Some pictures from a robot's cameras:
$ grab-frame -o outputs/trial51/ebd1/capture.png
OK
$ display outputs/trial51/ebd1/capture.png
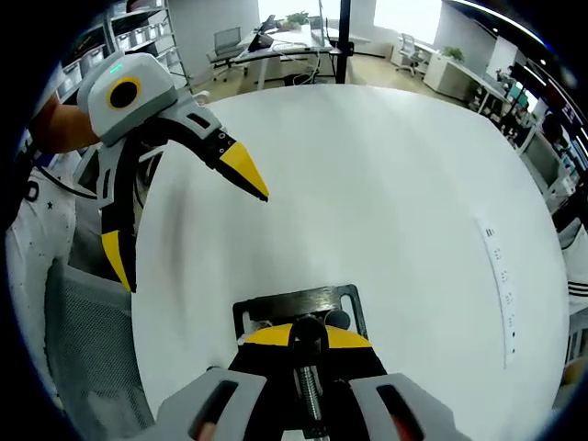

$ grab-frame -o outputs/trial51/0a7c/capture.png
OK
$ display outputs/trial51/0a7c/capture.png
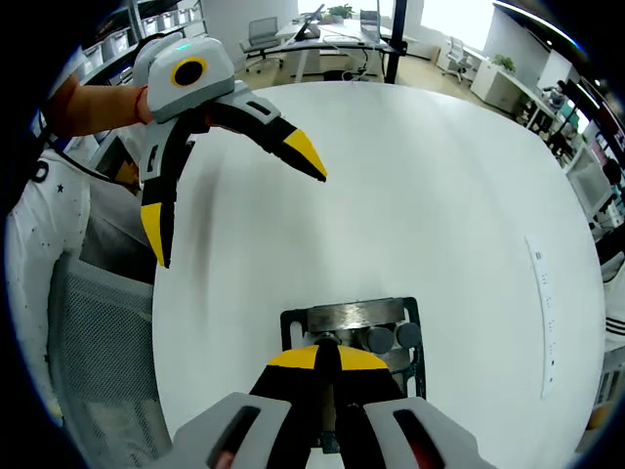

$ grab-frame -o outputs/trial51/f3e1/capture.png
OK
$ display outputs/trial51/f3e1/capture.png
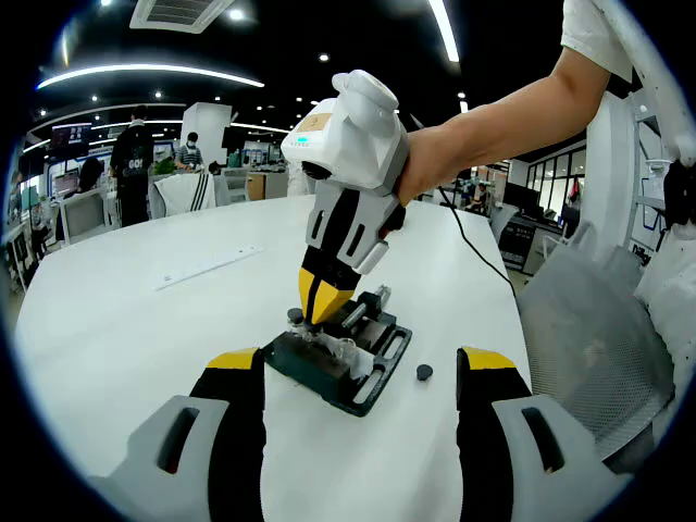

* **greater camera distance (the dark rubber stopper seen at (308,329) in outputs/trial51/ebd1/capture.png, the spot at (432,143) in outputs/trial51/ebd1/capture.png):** The spot at (432,143) in outputs/trial51/ebd1/capture.png
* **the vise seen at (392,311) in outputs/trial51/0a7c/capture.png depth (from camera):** 15.1cm
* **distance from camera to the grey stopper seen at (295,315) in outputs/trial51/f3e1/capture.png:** 23.2cm
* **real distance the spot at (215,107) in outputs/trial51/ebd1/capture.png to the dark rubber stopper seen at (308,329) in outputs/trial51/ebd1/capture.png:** 52.6cm
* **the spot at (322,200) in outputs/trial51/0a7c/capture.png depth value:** 24.3cm
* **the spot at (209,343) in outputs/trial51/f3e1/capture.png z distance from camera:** 24.4cm
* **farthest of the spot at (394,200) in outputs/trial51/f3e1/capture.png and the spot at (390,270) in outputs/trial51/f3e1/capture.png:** The spot at (390,270) in outputs/trial51/f3e1/capture.png
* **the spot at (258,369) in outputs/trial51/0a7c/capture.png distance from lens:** 17.3cm
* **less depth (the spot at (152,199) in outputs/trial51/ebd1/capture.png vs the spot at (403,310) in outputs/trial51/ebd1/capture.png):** The spot at (403,310) in outputs/trial51/ebd1/capture.png
